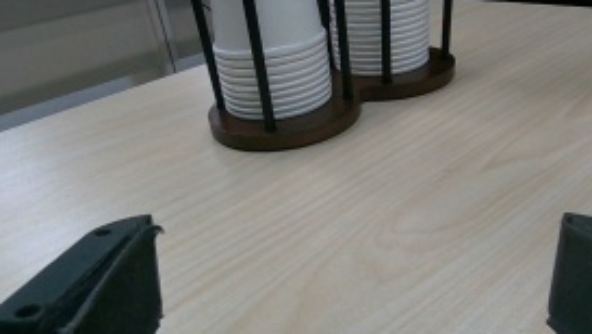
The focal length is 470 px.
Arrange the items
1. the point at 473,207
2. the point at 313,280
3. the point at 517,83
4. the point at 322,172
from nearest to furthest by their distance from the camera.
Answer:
the point at 313,280
the point at 473,207
the point at 322,172
the point at 517,83

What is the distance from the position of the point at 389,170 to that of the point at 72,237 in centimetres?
16.7

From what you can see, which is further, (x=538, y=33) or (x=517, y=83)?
(x=538, y=33)

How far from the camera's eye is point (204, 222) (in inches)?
9.21

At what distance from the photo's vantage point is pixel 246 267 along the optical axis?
0.199 metres

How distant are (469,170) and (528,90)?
124mm

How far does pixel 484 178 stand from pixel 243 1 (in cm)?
15.6

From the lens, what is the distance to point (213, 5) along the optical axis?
0.969 feet

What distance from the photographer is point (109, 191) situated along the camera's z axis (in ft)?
0.907

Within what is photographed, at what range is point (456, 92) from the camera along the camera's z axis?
339mm

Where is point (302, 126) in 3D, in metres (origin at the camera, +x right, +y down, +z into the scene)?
(0.004, -0.024, 0.293)

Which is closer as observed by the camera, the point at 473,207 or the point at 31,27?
the point at 473,207

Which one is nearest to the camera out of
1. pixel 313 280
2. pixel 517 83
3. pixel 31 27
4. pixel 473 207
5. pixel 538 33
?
pixel 313 280

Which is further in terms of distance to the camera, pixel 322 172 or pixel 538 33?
pixel 538 33

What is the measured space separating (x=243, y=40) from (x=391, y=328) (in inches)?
7.60

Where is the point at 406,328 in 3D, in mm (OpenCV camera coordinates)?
(38, 56, 158)

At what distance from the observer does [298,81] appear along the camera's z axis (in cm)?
29.7

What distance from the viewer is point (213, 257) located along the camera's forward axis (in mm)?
208

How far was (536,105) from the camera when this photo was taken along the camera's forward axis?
303 millimetres

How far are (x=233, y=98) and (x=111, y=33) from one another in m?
1.439

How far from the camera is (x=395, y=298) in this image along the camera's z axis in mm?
171

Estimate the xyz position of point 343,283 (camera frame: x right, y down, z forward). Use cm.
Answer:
(1.9, 4.6, 18.2)

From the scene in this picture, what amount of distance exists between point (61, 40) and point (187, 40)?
0.397 metres
